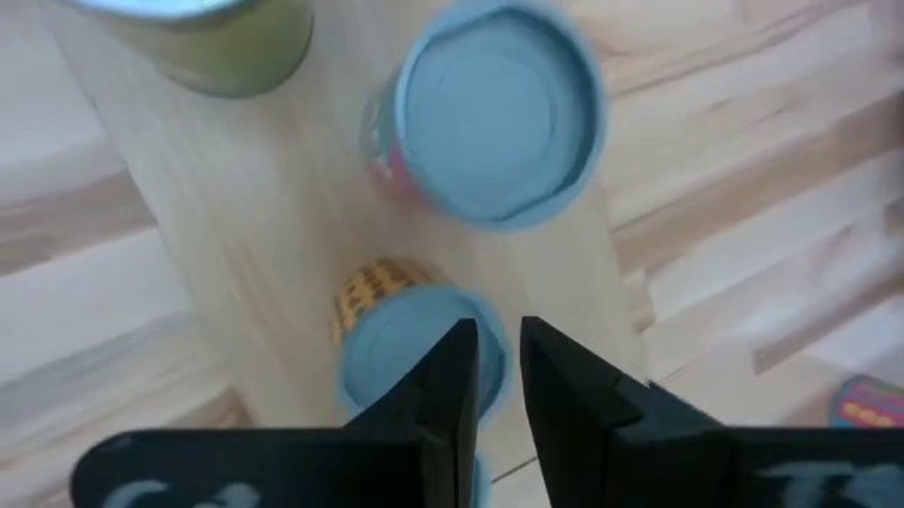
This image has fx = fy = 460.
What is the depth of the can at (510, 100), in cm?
12.9
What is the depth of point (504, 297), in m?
0.232
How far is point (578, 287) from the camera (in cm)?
24.5
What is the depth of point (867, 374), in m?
0.410
